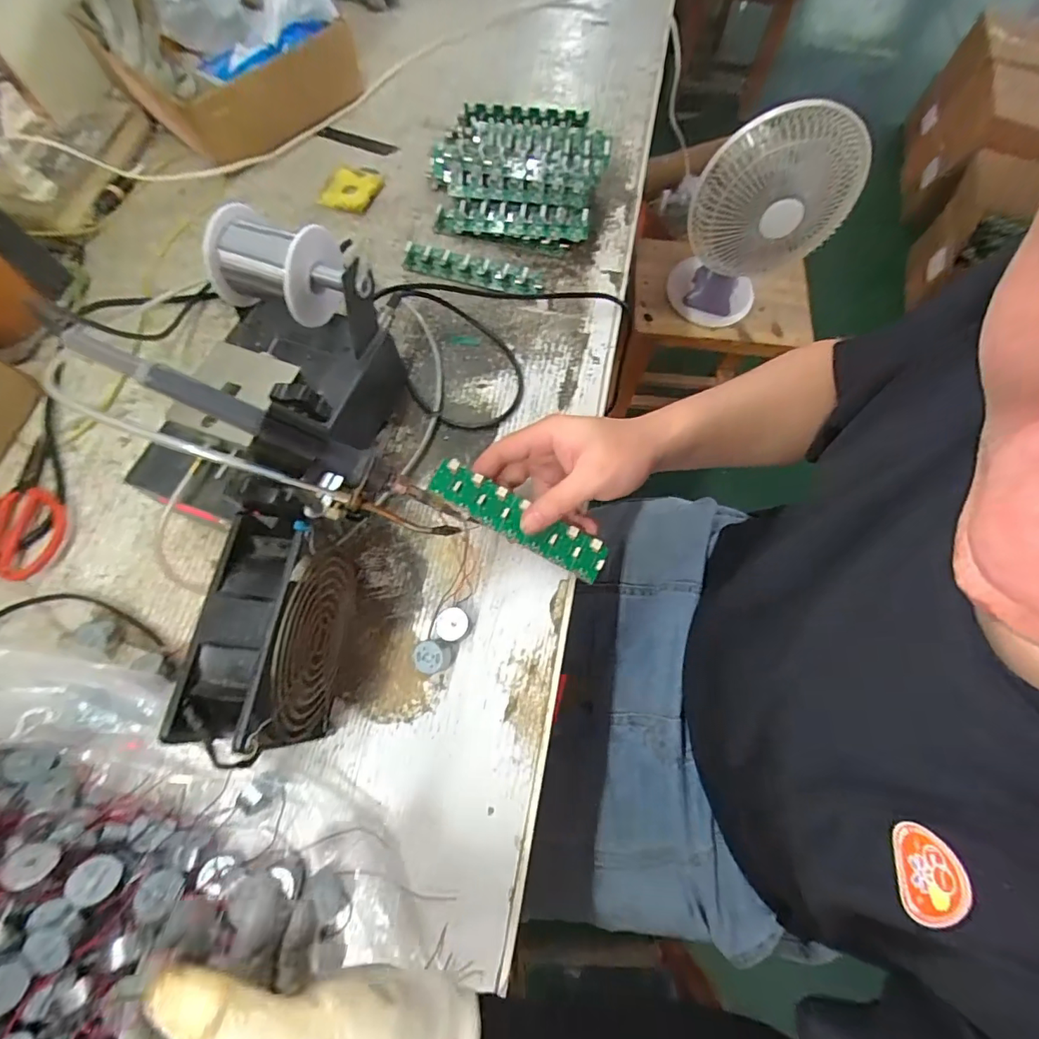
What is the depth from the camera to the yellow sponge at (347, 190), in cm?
52.8
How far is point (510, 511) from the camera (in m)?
0.355
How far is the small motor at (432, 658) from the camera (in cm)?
35.4
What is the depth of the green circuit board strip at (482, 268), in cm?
48.8
